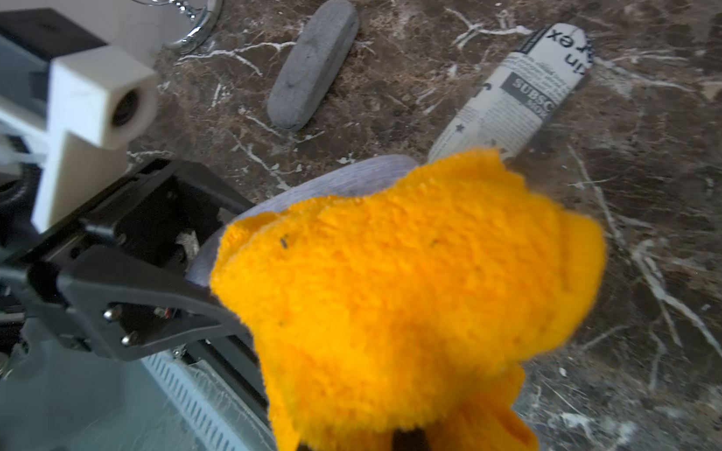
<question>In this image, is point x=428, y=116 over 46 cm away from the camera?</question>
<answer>no</answer>
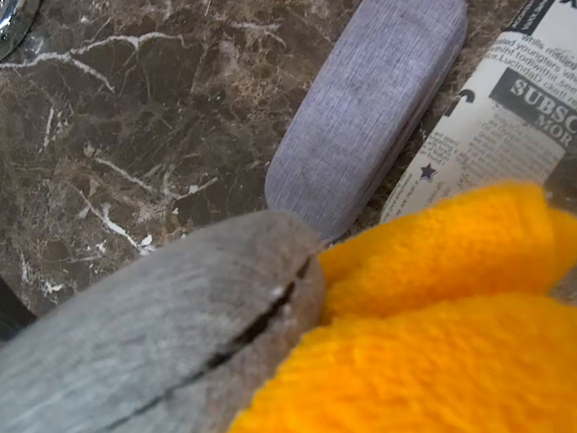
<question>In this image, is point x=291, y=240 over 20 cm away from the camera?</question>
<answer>no</answer>
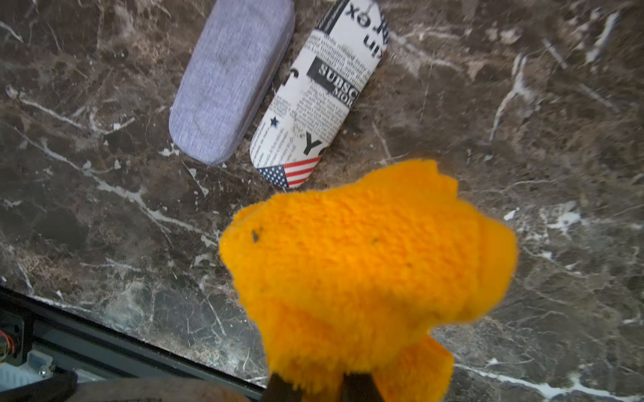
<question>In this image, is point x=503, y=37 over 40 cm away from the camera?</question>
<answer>no</answer>
